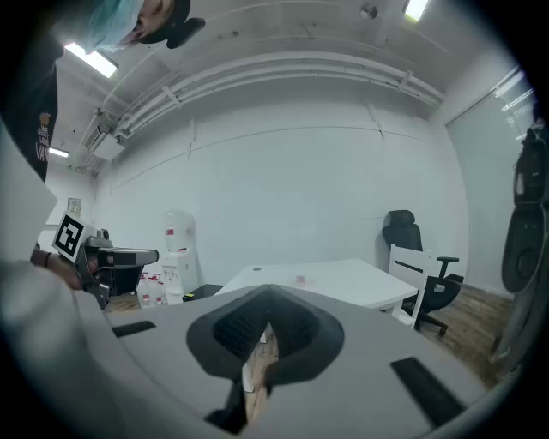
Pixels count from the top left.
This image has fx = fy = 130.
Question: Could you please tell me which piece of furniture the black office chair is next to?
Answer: The black office chair is next to a white chair at the white table.

Question: Check: the spot near (300, 279) nearer than 150 cm to camera?
Answer: yes

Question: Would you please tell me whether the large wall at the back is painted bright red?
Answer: No, the large wall at the back is white.

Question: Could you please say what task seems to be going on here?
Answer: Operating or testing a gripper

Question: What's the z-distance of the spot at (239, 205) from the camera in centimeters? A rough figure will do. Just the number.
Answer: 133

